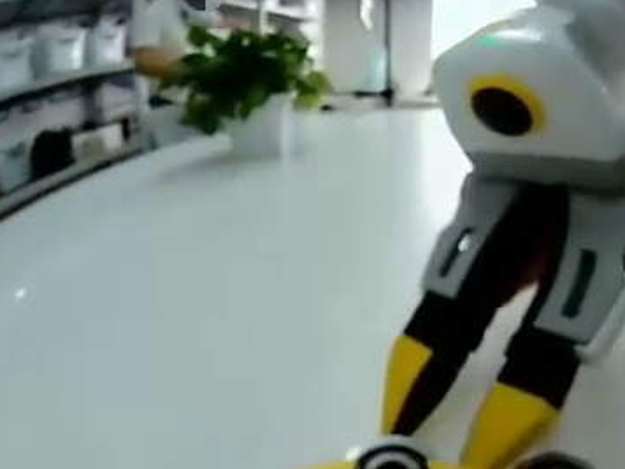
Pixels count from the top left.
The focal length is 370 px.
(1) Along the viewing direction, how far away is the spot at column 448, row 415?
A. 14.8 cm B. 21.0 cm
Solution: A
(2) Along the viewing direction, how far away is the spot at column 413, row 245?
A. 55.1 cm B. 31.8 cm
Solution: B
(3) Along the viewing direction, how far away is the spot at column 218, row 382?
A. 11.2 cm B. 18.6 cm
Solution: B
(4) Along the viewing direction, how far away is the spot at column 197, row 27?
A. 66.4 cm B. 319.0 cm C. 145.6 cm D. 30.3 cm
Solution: A
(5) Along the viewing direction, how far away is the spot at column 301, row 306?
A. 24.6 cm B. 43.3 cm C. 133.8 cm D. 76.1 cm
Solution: A
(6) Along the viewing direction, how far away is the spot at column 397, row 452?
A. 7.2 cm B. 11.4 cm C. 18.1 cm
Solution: B
